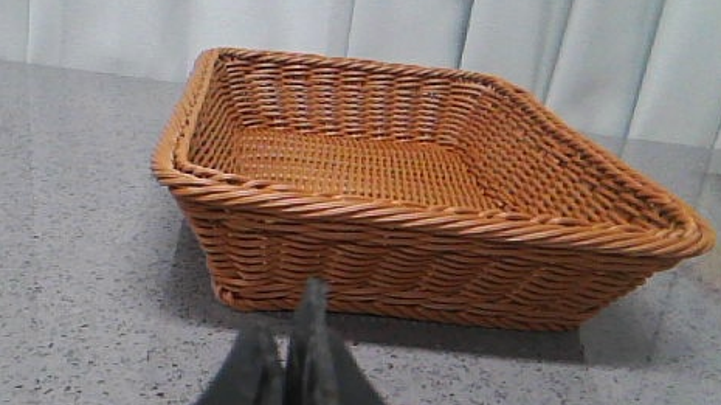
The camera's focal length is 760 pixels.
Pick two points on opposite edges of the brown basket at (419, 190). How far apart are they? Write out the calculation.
Physical size ≈ 23.9 cm
Edges: (153, 172), (699, 214)
Size in pixels = √((699 − 153)² + (214 − 172)²) = 548 px
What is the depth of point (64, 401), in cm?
26.9
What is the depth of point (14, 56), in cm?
77.1
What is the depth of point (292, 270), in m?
0.32
